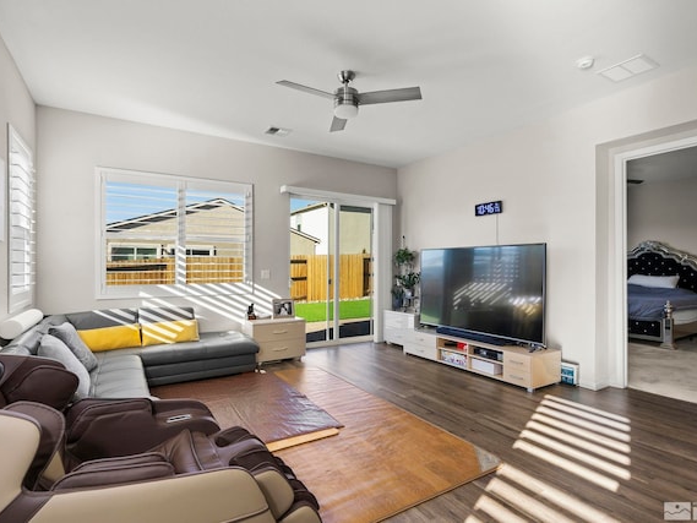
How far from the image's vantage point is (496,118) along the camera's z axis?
13.6 ft

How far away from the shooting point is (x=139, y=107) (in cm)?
389

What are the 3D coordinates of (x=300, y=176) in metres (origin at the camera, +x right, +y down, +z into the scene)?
(-0.68, -1.20, 5.43)

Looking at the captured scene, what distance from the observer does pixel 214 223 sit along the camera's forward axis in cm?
482

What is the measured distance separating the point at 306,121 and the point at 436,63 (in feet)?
5.60

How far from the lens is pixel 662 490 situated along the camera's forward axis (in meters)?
2.09

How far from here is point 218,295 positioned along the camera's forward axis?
15.9 ft

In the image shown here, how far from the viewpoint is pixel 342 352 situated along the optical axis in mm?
5391

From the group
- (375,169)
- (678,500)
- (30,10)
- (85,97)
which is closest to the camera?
(678,500)

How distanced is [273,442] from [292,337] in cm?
220

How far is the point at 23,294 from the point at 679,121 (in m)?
5.80

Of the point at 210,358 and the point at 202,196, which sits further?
the point at 202,196

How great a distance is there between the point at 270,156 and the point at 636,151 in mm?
4137

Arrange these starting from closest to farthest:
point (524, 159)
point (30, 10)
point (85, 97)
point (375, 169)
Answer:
point (30, 10)
point (85, 97)
point (524, 159)
point (375, 169)

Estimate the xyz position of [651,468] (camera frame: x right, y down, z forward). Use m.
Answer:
(1.82, 1.24, 2.31)

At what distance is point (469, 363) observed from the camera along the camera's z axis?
14.3 feet

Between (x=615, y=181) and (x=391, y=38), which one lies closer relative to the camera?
(x=391, y=38)

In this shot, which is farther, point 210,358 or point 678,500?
point 210,358

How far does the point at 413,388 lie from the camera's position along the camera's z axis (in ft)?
12.5

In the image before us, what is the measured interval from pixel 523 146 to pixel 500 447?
10.9 feet

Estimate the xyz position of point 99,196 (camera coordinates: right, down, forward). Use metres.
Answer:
(-2.71, -0.71, 4.15)

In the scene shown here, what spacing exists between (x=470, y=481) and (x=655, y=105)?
344 cm

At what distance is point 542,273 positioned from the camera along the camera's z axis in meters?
3.89
